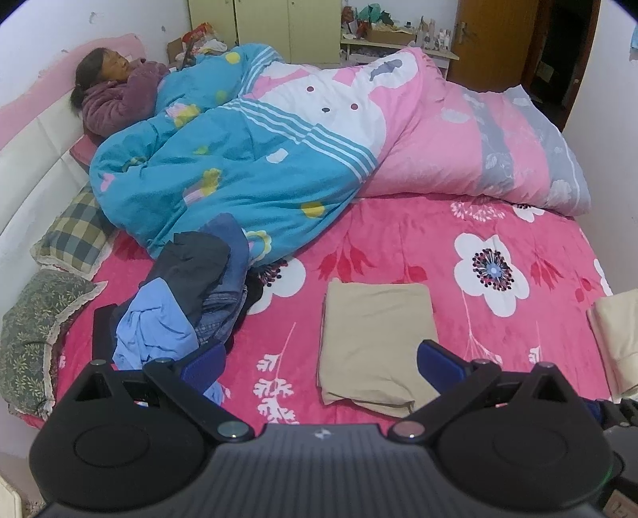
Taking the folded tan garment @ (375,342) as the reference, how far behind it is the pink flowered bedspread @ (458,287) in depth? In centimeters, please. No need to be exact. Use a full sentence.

Depth-wise, the pink flowered bedspread @ (458,287) exceeds the folded tan garment @ (375,342) by 12 cm.

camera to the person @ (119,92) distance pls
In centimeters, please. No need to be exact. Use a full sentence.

Seen from the camera, the person @ (119,92) lies at a depth of 72 cm.

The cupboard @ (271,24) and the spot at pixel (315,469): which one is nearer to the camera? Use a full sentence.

In the depth comparison of the cupboard @ (271,24) and the spot at pixel (315,469), the closer one is the spot at pixel (315,469).

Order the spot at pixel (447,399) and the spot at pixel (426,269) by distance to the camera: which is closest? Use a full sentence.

Of the two, the spot at pixel (447,399) and the spot at pixel (426,269), the one nearest the camera is the spot at pixel (447,399).

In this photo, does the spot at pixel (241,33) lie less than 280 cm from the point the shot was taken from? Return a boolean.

true

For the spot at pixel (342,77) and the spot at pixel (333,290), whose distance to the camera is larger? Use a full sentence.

Of the spot at pixel (342,77) and the spot at pixel (333,290), the one sitting further away is the spot at pixel (342,77).

